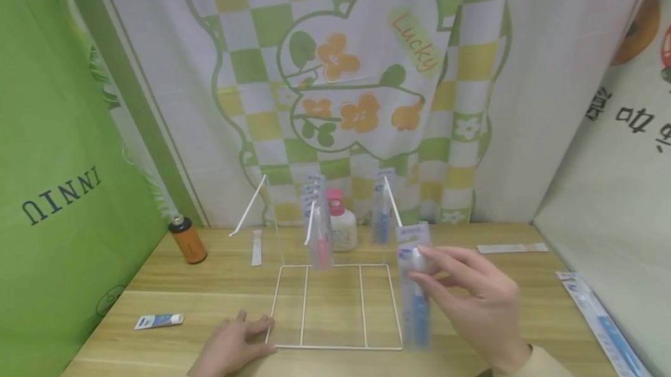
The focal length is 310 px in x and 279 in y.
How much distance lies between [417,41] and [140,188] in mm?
783

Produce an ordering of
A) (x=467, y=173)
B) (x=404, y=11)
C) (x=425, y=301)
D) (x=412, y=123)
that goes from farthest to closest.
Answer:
(x=467, y=173), (x=412, y=123), (x=404, y=11), (x=425, y=301)

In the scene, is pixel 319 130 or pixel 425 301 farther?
pixel 319 130

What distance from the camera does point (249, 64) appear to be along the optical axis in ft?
1.922

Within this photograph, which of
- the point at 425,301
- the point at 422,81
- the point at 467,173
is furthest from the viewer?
the point at 467,173

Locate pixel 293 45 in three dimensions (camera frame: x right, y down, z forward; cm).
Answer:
(-7.8, -29.5, 55.9)

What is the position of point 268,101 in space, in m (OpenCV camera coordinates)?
(-0.142, -0.205, 0.632)

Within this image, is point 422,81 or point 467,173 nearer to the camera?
point 422,81

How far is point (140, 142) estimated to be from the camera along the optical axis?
0.736 m

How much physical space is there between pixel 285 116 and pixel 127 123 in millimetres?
408

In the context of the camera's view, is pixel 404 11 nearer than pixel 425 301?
No

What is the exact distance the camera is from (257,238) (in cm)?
84.7

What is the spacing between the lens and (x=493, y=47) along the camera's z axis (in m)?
0.566

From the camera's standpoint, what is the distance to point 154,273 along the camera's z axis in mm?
769

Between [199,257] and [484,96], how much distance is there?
777 millimetres

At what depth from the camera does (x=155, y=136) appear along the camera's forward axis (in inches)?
28.41

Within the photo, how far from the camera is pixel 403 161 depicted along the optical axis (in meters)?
0.710

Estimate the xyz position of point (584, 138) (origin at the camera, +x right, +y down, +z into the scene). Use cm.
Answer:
(53.2, -12.1, 71.5)

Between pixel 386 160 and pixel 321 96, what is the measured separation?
0.222 meters

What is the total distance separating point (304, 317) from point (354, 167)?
0.384 metres

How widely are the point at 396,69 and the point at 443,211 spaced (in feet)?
1.398

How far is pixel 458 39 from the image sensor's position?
1.834ft

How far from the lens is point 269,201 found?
0.799 meters
